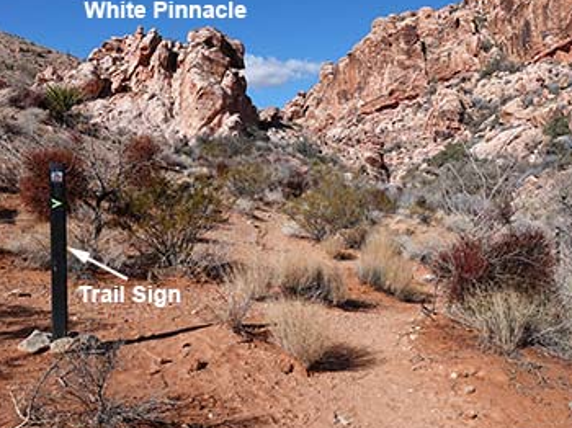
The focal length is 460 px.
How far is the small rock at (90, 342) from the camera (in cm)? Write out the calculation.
Edge pixels: (76, 342), (101, 342)
Physical span ≈ 21.8 cm
Span in pixels = 101 − 76 = 25 px
Depth = focal length × physical span ÷ span in pixels = 460 × 21.8 ÷ 25 = 401.1 cm
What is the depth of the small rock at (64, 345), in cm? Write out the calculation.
Edge pixels: (49, 348), (76, 340)
Physical span ≈ 24.4 cm
Span in pixels = √((76 − 49)² + (348 − 340)²) = 28 px
Depth = focal length × physical span ÷ span in pixels = 460 × 24.4 ÷ 28 = 400.9 cm
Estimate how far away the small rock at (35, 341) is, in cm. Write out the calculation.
Edge pixels: (18, 344), (50, 344)
Physical span ≈ 28.1 cm
Span in pixels = 50 − 18 = 32 px
Depth = focal length × physical span ÷ span in pixels = 460 × 28.1 ÷ 32 = 403.9 cm
